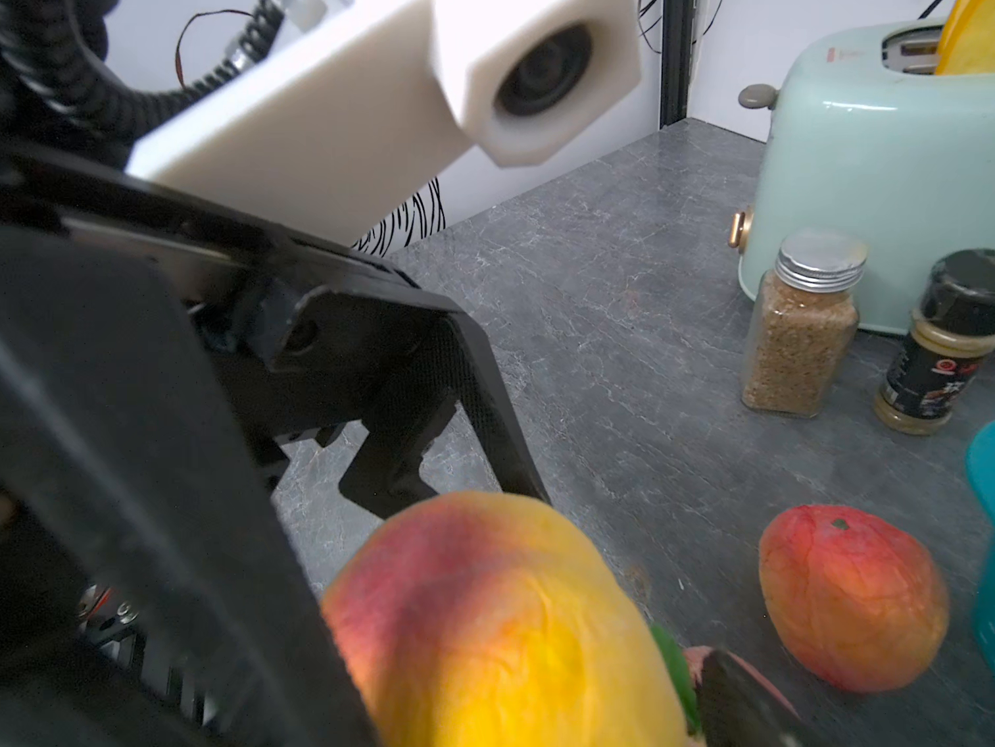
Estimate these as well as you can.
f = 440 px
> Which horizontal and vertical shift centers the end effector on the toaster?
right: 23.4 cm; up: 7.9 cm
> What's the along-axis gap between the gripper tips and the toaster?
approx. 21.8 cm
